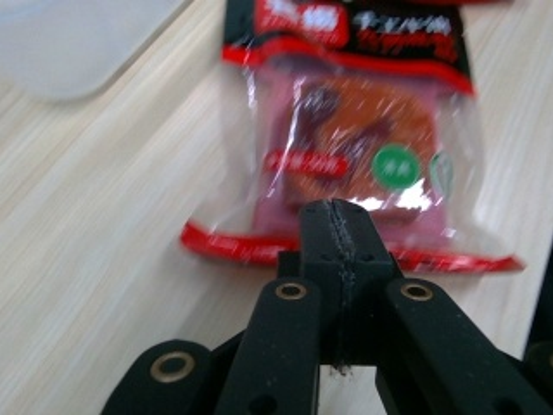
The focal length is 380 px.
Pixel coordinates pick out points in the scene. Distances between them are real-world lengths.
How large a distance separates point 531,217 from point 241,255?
0.126m

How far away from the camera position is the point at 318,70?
15.1 centimetres

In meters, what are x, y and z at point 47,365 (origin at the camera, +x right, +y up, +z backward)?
(-0.075, -0.052, -0.125)

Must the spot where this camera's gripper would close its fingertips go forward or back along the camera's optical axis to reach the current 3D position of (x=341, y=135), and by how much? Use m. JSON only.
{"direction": "forward", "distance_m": 0.028}

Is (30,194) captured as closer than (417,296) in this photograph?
No

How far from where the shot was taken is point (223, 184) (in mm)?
150

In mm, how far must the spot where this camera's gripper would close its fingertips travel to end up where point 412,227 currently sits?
29

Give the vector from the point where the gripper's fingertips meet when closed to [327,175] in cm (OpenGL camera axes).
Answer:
(0.0, 1.7, -1.1)

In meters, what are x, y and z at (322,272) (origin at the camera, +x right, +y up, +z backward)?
(0.009, -0.013, -0.075)

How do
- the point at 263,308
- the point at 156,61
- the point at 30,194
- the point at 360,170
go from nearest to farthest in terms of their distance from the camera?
1. the point at 263,308
2. the point at 360,170
3. the point at 30,194
4. the point at 156,61

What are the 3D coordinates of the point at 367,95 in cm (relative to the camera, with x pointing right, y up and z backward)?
(3.6, 4.4, -14.6)

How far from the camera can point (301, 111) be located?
0.142 metres

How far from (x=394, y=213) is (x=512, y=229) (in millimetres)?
65

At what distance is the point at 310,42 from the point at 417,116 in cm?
5.5

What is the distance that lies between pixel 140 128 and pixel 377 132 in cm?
9.6

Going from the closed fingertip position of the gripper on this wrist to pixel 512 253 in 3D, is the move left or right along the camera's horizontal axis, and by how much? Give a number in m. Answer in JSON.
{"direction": "right", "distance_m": 0.078}

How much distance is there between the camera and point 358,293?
0.245 ft

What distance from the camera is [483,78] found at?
0.175 metres

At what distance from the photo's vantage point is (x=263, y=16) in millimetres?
166

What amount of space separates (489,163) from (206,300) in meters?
0.131

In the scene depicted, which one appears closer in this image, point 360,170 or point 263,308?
point 263,308

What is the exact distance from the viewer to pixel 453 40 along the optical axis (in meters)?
0.166

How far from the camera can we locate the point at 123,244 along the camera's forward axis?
5.52 inches

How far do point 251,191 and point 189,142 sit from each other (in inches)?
1.33

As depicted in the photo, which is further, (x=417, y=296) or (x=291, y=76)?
(x=291, y=76)

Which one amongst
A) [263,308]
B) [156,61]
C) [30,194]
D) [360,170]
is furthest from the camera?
[156,61]

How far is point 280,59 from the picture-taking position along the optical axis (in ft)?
0.505
